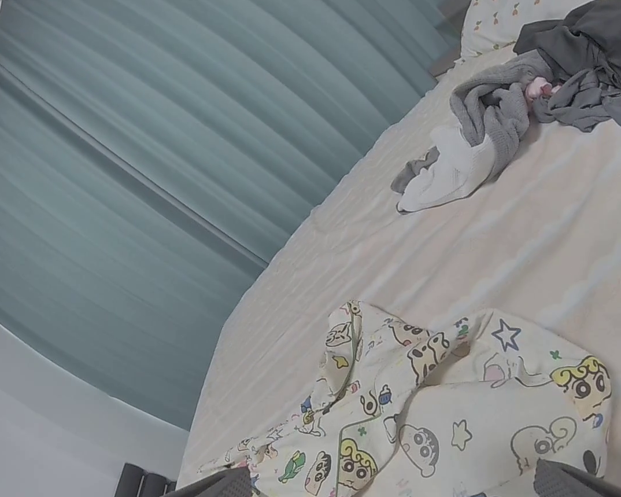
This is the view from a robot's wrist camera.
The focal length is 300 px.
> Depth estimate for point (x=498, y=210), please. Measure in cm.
Around 30 centimeters
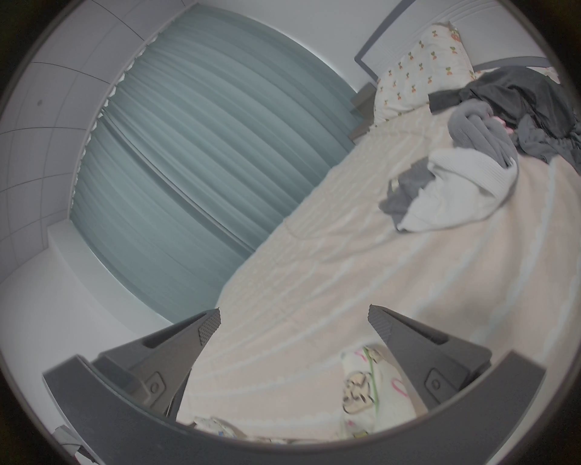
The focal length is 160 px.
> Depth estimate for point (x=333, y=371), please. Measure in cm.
Around 17 centimeters
